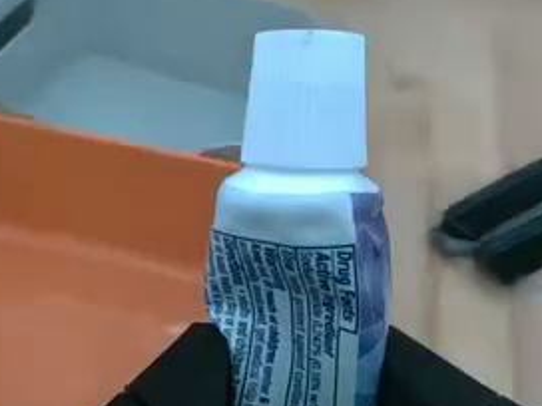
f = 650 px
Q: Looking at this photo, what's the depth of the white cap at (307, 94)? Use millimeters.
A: 92 millimeters from the camera.
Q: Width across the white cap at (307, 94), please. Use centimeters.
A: About 1.7 centimeters, judging by the image.
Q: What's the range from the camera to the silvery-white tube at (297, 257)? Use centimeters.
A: 8.6 centimeters, roughly.
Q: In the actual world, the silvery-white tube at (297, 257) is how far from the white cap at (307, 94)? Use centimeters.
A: approx 2.4 centimeters
